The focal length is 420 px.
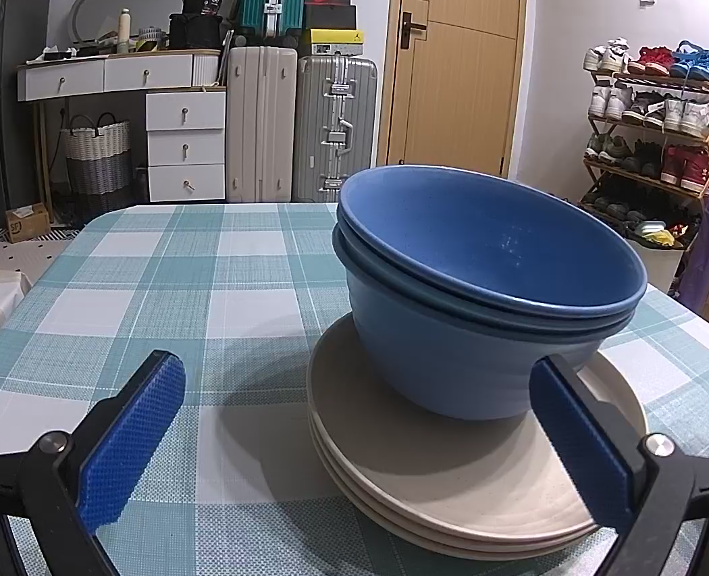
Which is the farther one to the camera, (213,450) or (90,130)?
(90,130)

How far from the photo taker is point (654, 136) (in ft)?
6.076

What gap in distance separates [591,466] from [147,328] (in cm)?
38.5

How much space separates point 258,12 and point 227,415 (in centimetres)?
226.7

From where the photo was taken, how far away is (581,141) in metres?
2.485

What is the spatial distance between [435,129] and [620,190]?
58.26 inches

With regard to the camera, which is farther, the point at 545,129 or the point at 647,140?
the point at 545,129

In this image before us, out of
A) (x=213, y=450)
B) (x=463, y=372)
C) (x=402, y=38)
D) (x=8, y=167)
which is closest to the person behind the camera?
(x=463, y=372)

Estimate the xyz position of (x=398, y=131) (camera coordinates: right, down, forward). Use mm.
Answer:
(328, -1167, 2909)

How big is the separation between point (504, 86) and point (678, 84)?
1628 millimetres

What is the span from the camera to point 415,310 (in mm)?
182

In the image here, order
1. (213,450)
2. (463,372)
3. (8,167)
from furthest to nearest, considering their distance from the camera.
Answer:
(8,167)
(213,450)
(463,372)

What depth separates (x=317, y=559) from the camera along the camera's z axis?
0.626 feet

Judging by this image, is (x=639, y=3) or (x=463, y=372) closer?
(x=463, y=372)

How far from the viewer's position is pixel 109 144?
187.8 centimetres

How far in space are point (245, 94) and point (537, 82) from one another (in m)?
2.378

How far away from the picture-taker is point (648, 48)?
1632 millimetres

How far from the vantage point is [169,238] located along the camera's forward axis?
22.07 inches

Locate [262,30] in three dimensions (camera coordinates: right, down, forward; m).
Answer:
(-0.511, -1.378, 1.874)

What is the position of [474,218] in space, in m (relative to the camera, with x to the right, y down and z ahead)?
(0.095, -0.054, 0.313)

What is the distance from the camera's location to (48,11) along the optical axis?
1.632 metres

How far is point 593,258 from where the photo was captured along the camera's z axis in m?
0.243

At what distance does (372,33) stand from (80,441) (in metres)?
2.918
